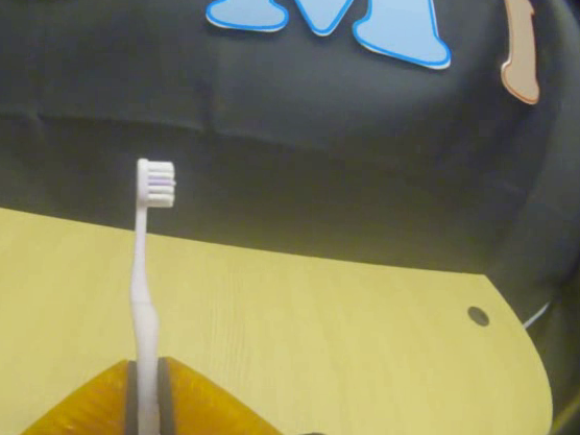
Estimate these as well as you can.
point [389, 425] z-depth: 11.3 inches
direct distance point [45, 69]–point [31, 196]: 10.3 inches
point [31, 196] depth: 18.7 inches
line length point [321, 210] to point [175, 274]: 10.0 inches
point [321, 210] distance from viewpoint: 21.5 inches
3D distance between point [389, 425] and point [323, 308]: 7.8 inches
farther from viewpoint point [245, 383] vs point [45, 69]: Point [45, 69]
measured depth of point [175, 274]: 16.5 inches
